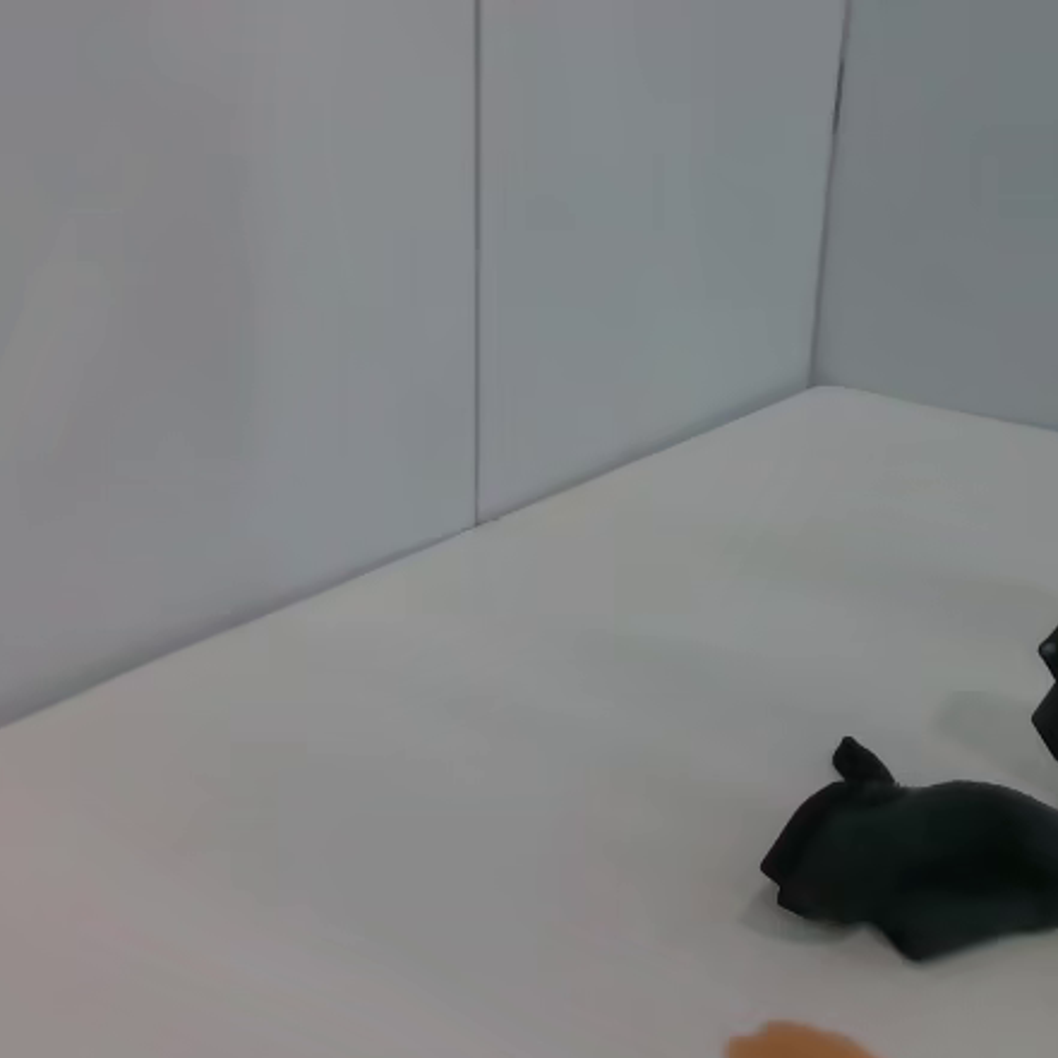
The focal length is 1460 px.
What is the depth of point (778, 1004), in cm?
44.0
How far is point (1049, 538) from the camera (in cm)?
82.0
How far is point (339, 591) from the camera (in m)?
0.692
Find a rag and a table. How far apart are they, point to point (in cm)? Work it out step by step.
Rag: at (968, 869), depth ≈ 47.6 cm
Table: at (404, 912), depth ≈ 46.9 cm
Offset across the image ≈ 18.2 cm
Depth offset = 47.6 − 46.9 = 0.7 cm
Straight-line distance = √(offset across the image² + depth offset²) = √(18.2² + 0.7²) = 18.2 cm
